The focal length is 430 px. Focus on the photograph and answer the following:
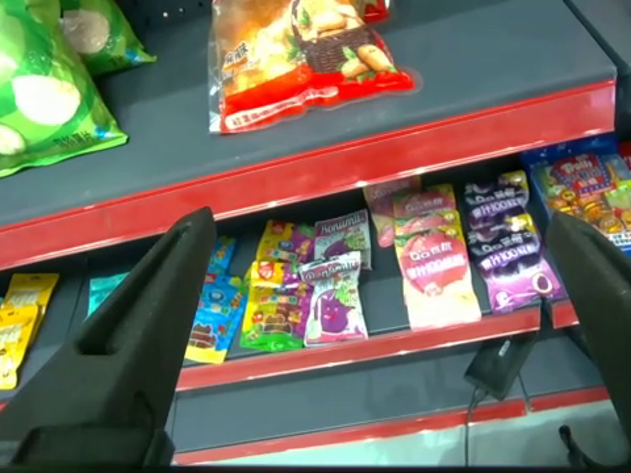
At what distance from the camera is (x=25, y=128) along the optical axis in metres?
0.427

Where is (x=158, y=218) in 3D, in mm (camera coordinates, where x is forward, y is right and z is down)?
(398, -139, -15)

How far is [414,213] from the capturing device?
2.484ft

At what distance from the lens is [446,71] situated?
365mm

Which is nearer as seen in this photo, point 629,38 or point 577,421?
point 629,38

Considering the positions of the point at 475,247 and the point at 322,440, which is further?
the point at 322,440

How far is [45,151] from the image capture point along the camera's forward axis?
44.6cm

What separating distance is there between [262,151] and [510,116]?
204mm

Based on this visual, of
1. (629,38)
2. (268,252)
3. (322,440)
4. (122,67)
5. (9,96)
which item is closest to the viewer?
(629,38)

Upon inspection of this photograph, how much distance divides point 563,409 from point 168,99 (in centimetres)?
99.5

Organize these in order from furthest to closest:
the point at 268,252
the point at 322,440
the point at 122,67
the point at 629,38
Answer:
the point at 322,440 > the point at 268,252 > the point at 122,67 > the point at 629,38

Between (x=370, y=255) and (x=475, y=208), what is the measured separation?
20.5cm

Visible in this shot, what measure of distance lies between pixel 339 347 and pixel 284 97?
0.434 m

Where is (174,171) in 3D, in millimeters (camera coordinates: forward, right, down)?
(388, -122, -56)

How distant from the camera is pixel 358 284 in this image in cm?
70.6

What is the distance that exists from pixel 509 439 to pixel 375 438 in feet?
0.997

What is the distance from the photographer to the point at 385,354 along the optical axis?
696 millimetres

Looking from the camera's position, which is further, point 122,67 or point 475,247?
point 475,247

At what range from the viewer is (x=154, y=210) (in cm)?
39.6

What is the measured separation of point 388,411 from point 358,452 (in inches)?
5.02

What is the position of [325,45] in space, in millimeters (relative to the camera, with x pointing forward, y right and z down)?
(356, 9, -157)

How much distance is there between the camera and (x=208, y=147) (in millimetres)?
396

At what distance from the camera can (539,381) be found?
3.036 ft
